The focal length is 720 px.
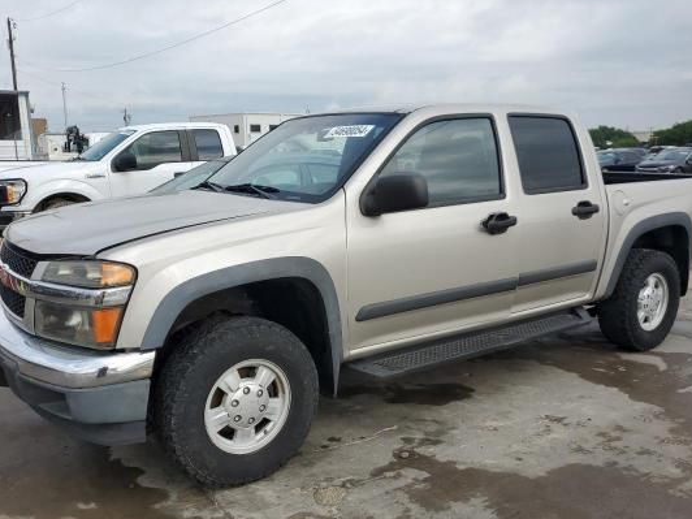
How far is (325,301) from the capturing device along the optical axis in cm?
352

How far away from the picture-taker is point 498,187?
4298mm

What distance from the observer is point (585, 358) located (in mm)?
5414

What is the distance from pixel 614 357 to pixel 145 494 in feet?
11.9

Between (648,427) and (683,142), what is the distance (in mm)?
61357

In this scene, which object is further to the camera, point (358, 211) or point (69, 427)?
point (358, 211)

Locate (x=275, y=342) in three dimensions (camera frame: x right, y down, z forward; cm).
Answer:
(-33, 39, 335)

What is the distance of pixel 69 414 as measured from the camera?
9.80ft

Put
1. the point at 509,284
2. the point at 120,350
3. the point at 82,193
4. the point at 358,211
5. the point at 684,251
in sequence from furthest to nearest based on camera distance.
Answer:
the point at 82,193 → the point at 684,251 → the point at 509,284 → the point at 358,211 → the point at 120,350

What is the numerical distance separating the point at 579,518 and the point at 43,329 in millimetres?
2466

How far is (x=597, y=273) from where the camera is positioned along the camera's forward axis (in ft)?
16.2

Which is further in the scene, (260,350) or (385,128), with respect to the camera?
(385,128)

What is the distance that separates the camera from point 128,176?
9.80 meters

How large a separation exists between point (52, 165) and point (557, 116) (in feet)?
23.2

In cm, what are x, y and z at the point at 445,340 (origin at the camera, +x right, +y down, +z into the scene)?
(58, 47, 417)

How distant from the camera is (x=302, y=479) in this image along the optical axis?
348 centimetres

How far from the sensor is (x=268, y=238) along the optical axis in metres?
3.35

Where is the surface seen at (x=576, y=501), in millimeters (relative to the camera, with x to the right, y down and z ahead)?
(1046, 1095, 3241)

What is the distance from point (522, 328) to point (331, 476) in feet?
5.66

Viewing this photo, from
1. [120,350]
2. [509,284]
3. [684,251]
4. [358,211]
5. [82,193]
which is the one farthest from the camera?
[82,193]

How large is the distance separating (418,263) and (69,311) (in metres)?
1.75

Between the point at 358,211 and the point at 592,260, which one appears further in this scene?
the point at 592,260

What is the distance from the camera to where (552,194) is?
454 centimetres
